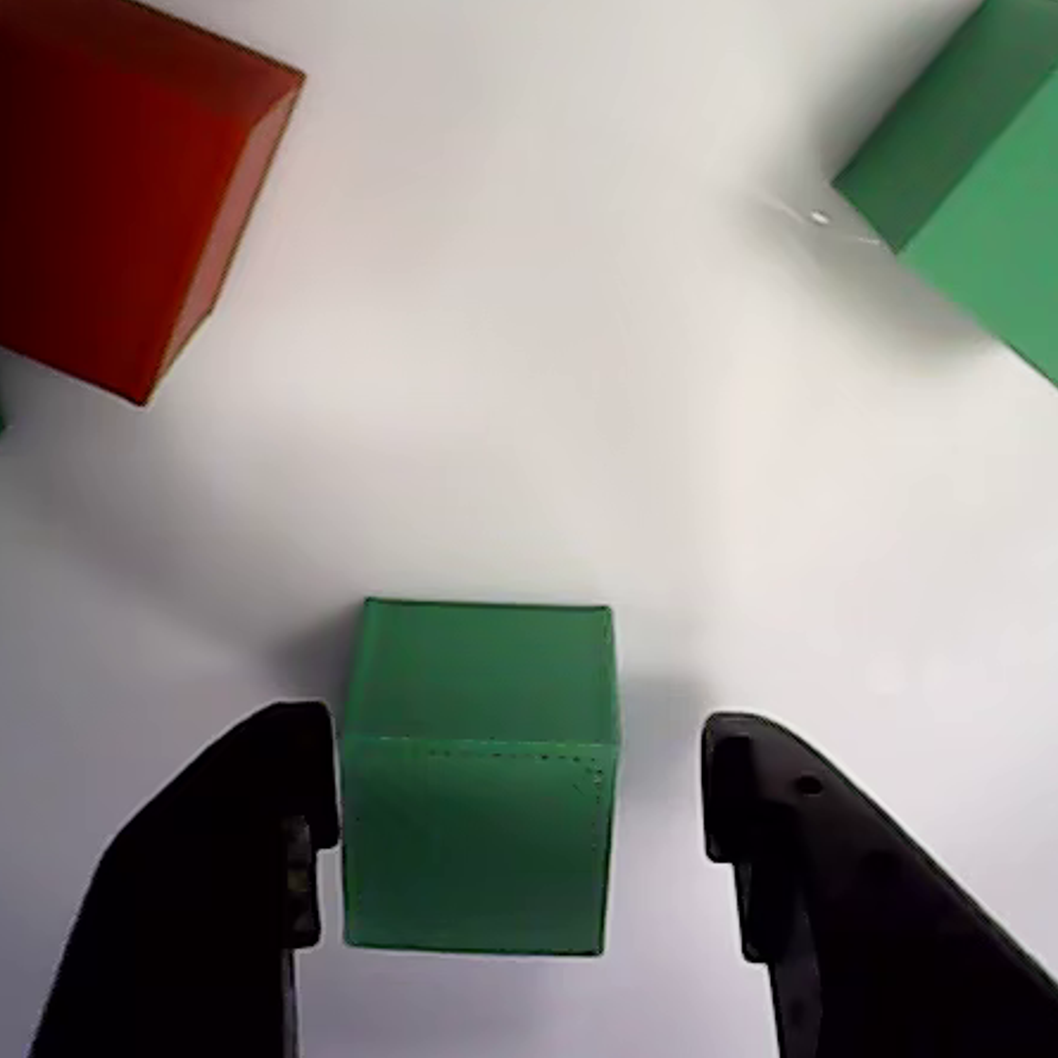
- What's the z-distance of the green cube at pixel 479,778 from the camera, in centimeters? Return JSON.
- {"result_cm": 9.6}
- What does the green cube at pixel 479,778 measure across, in centimeters? Return JSON.
- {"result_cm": 2.1}
- Give an estimate of the overall length of the green cube at pixel 479,778. [centimeters] Return JSON.
- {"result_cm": 2.9}
